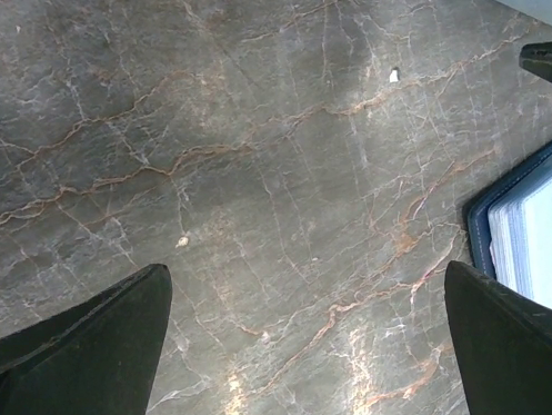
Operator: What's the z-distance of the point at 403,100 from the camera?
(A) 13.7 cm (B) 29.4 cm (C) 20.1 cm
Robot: (C) 20.1 cm
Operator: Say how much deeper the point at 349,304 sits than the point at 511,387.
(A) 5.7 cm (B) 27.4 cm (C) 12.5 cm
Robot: (C) 12.5 cm
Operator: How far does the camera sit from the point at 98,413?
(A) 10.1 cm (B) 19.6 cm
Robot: (A) 10.1 cm
